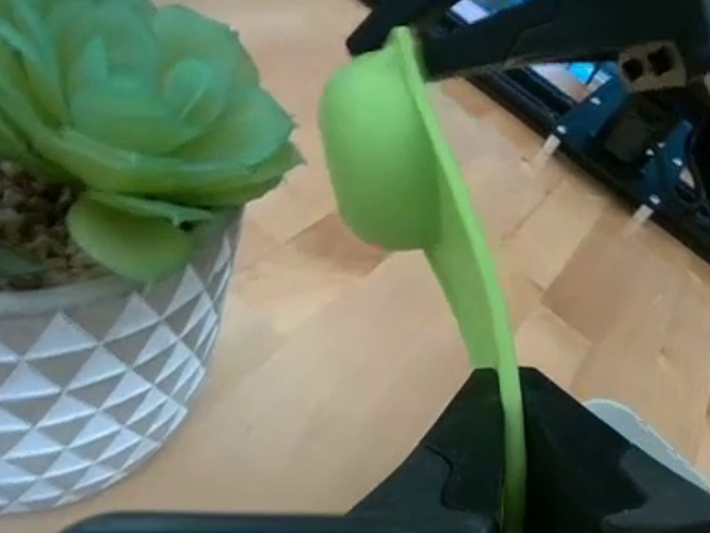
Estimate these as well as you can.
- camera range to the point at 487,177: 493 millimetres.
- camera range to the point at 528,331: 386 millimetres.
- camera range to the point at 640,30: 137 millimetres.
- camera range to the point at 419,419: 316 millimetres.
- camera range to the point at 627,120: 522 millimetres.
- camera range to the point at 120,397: 197 millimetres.
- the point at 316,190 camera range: 412 millimetres.
